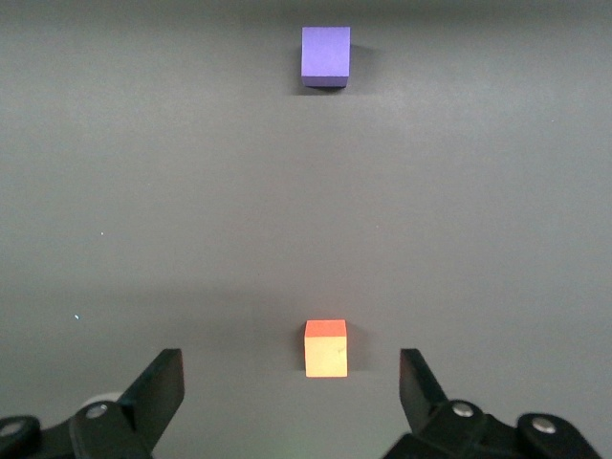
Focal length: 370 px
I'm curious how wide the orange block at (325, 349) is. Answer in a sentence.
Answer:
The width across the orange block at (325, 349) works out to 6.1 cm.
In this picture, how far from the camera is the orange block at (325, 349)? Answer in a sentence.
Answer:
From the viewpoint of this photo, the orange block at (325, 349) is 52.7 cm away.
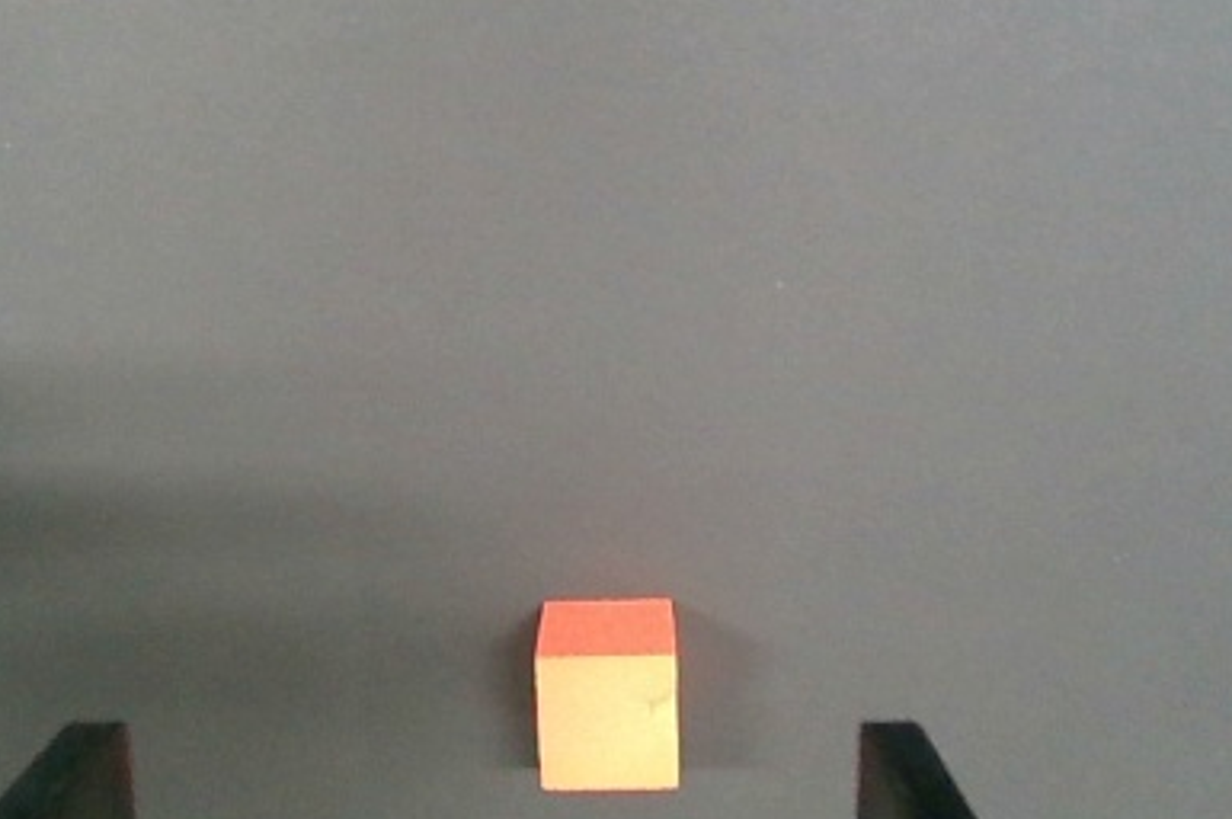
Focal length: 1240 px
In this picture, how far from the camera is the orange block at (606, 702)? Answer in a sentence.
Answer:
From the viewpoint of this photo, the orange block at (606, 702) is 52.6 cm away.
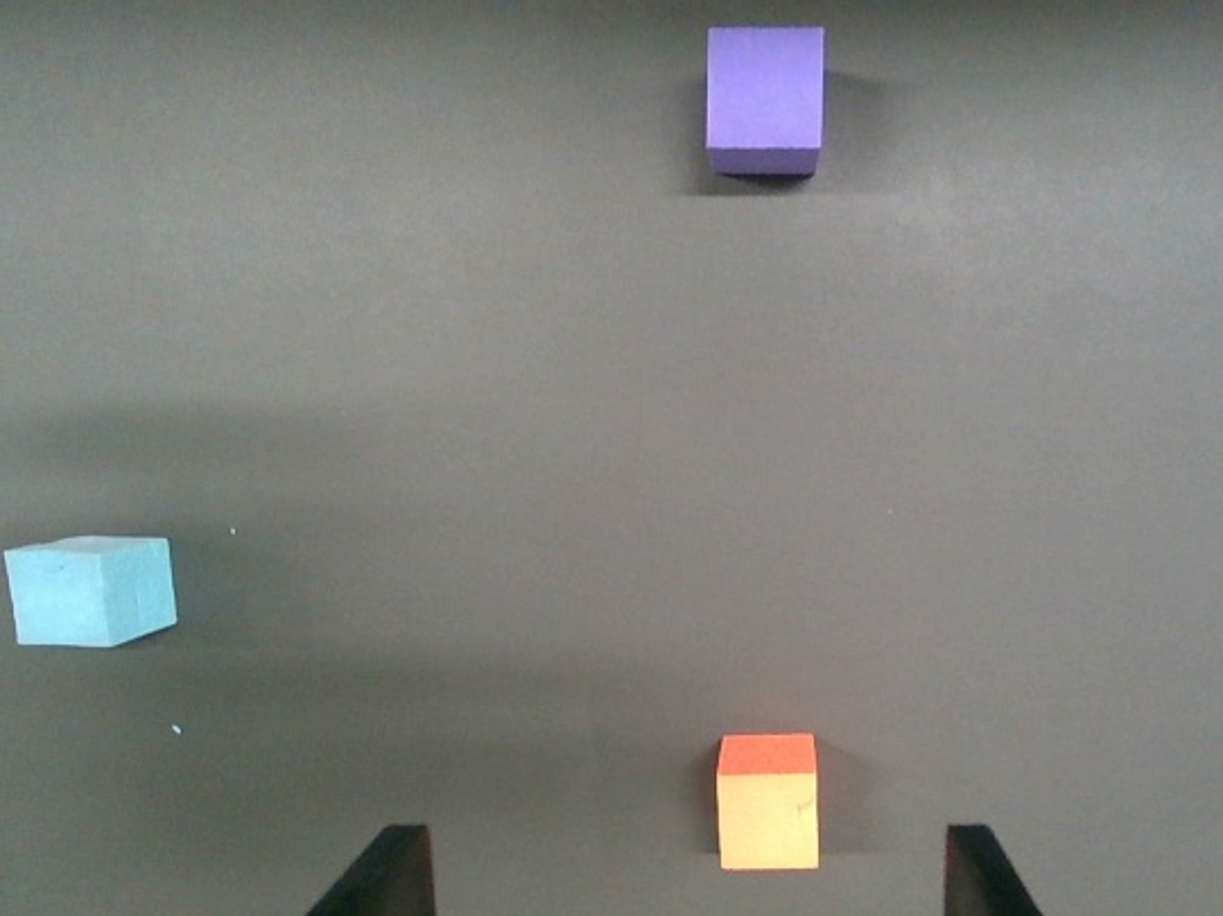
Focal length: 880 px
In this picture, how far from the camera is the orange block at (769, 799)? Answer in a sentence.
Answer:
From the viewpoint of this photo, the orange block at (769, 799) is 52.5 cm away.
